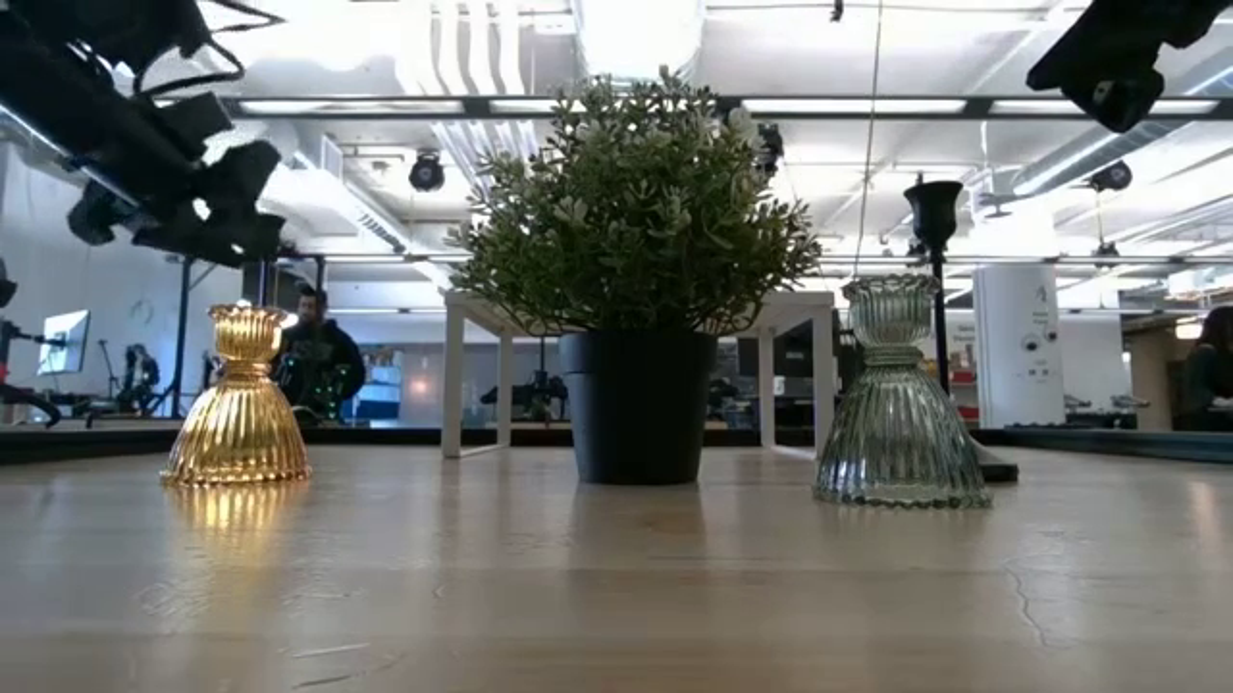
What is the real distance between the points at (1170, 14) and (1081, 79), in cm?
5.1
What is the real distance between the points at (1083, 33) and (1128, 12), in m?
0.027
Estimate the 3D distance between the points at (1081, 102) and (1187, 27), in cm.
8.6
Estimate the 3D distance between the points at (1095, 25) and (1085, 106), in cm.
10.7
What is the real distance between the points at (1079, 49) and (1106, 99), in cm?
10.7
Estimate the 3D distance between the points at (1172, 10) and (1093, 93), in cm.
12.2
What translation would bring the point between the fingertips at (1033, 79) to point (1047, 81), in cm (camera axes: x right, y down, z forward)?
0.7, 0.2, -0.2
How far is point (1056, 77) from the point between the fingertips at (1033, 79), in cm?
1.3
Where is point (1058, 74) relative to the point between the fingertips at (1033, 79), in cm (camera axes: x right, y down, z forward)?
1.0, 0.0, -0.9
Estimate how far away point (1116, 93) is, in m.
0.473
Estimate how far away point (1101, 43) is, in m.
0.394
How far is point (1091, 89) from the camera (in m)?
0.491
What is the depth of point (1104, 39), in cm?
39.3
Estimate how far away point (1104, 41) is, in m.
0.393
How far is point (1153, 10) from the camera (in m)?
0.381
